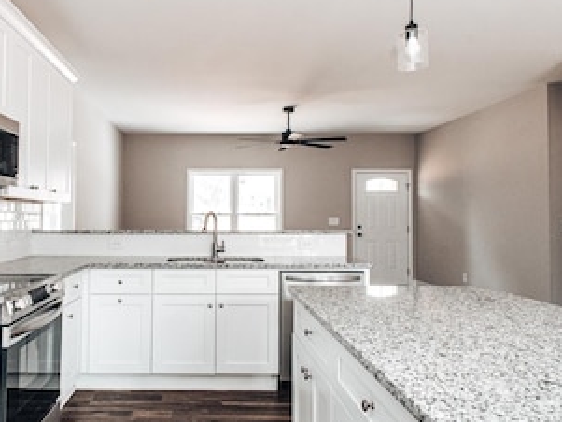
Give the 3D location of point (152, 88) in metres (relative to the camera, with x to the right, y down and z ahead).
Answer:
(-1.33, -1.26, 5.75)

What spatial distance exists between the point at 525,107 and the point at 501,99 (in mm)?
509

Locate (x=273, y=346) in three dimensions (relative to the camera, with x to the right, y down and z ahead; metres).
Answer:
(-0.07, 0.93, 4.15)

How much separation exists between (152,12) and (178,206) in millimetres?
6062

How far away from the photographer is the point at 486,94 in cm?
656

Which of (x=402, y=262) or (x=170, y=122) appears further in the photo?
(x=402, y=262)

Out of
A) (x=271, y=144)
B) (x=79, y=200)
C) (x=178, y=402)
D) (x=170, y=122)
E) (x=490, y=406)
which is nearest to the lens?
(x=490, y=406)

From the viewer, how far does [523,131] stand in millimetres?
6514

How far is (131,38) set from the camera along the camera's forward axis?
4035 millimetres

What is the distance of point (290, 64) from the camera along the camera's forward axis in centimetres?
496

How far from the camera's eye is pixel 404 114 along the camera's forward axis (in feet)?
26.0

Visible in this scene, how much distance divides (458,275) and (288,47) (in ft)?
16.4

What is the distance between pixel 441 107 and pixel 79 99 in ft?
14.2

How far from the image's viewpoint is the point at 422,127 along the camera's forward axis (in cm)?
917

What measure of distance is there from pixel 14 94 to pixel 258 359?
7.86 feet

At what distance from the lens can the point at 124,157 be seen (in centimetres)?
920

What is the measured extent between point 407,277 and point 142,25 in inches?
280

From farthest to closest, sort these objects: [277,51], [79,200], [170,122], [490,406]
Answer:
1. [170,122]
2. [79,200]
3. [277,51]
4. [490,406]

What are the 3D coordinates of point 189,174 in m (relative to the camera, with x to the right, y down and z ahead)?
(-1.52, -0.61, 9.38)

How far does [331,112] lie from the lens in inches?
298

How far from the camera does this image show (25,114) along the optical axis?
3.21 metres
